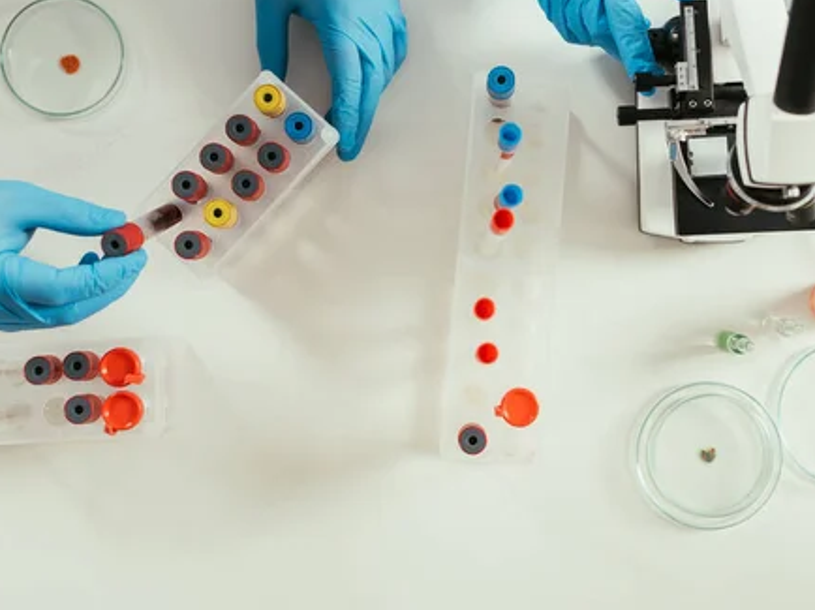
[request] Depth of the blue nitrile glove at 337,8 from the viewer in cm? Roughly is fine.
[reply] 83
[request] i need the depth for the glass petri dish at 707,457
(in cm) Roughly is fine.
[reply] 84
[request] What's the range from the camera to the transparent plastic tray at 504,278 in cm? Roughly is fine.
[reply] 85
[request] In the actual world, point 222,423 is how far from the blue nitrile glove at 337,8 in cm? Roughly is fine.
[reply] 28
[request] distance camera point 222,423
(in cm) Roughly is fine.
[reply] 84
